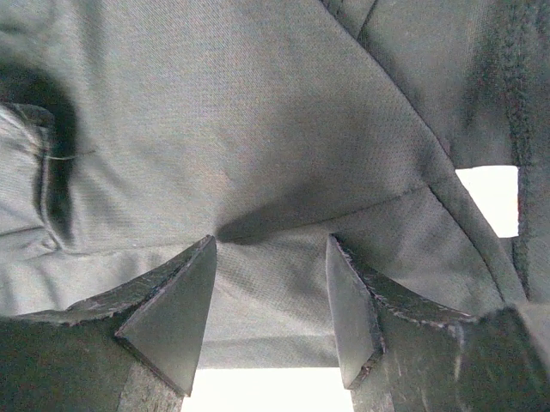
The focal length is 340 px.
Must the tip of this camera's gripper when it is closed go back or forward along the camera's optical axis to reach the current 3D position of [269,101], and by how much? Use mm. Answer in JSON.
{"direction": "back", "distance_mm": 27}

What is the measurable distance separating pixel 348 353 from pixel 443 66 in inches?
3.65

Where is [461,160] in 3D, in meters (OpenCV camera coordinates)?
(0.064, -0.016, 0.119)

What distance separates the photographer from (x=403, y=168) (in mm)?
125

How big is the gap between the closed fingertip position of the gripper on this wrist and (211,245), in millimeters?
25

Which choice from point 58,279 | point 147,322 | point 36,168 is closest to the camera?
point 147,322

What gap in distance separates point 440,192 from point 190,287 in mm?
97

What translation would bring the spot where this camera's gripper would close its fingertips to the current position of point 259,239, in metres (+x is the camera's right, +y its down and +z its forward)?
(-0.005, -0.002, 0.009)

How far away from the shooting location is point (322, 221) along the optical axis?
146mm

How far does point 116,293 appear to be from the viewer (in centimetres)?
8.6

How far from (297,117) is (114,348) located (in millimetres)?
92

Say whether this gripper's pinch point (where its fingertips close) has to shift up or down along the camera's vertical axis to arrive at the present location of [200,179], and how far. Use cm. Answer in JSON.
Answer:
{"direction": "up", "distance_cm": 2.9}

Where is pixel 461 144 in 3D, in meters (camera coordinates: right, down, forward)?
(0.062, -0.021, 0.116)

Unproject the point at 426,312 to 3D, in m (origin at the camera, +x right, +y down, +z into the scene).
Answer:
(0.030, 0.023, 0.070)

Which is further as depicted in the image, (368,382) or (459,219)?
(459,219)

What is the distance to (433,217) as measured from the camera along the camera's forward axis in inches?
5.22

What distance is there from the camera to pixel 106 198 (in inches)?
6.43

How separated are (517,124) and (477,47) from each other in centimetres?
2.9

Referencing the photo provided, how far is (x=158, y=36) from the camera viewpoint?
4.62 inches

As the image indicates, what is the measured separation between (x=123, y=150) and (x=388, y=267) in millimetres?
126

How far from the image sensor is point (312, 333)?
0.186 m

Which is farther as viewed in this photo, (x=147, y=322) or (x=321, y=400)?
(x=321, y=400)

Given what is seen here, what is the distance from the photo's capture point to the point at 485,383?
38 millimetres

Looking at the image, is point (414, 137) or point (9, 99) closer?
point (414, 137)

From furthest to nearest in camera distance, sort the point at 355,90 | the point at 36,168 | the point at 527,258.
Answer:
the point at 36,168 → the point at 527,258 → the point at 355,90

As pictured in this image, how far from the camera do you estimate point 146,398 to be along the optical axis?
7.9 cm

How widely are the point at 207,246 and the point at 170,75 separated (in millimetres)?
66
